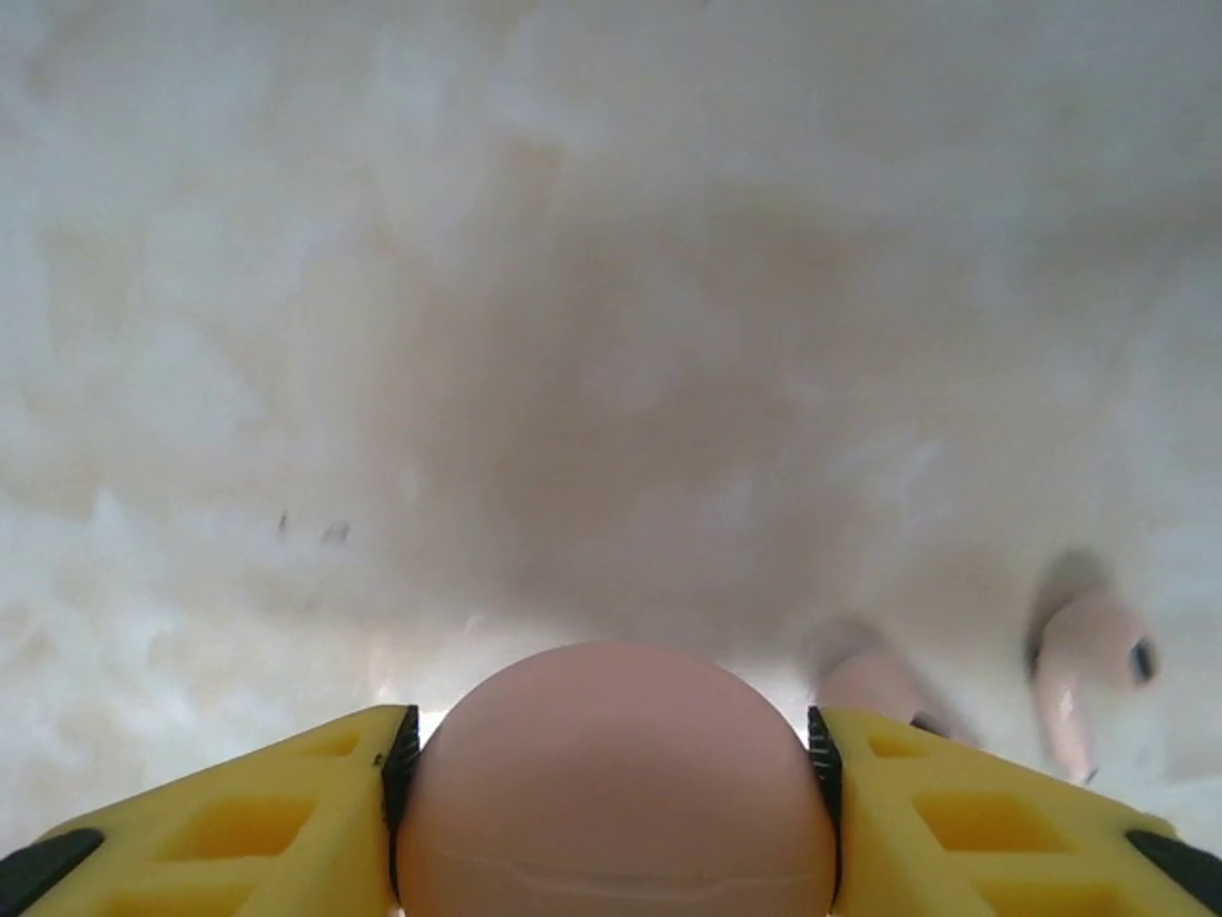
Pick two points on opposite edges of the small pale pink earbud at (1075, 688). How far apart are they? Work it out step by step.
Physical size ≈ 2.6 cm
Edges: (1045, 739), (1127, 606)
Apparent size = √((1127 - 1045)² + (739 - 606)²) = 156 px
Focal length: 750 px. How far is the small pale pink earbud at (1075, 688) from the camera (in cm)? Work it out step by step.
Distance = focal length · physical size / apparent size = 750 · 2.6 / 156 = 12.5 cm
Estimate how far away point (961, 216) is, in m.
0.117
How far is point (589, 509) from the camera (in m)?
0.129
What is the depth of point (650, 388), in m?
0.125
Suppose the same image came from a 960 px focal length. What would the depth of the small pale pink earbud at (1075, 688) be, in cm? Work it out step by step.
Distance = focal length · physical size / apparent size = 960 · 2.6 / 156 = 16.0 cm
